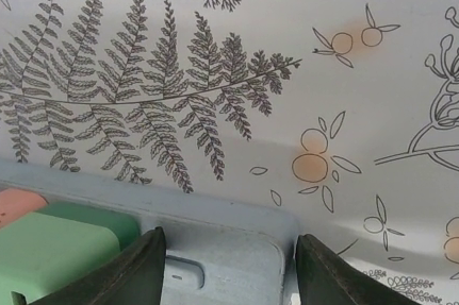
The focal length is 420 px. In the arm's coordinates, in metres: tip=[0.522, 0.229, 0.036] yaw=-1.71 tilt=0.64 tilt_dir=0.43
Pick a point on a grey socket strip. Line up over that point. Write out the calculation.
Grey socket strip: pixel (224, 237)
Spot straight below the gripper: (230, 241)
Gap right in the image ≈ 0.000 m
Gap up in the image ≈ 0.005 m
Image right, in the arm's axes = (cos(yaw), sin(yaw)) = (cos(-1.71), sin(-1.71)) = (-0.139, -0.990)
Image up, in the arm's axes = (-sin(yaw), cos(yaw)) = (0.990, -0.139)
Move = gap right × image right + gap up × image up = 0.000 × (-0.139, -0.990) + 0.005 × (0.990, -0.139) = (0.005, -0.001) m
Goal = tip + move = (0.522, 0.229) + (0.005, -0.001) = (0.527, 0.228) m
Length of the move = √(0.005² + (-0.001)²) = 0.005 m
Already lined up (within 0.02 m)? 0.005 < 0.02, so yes
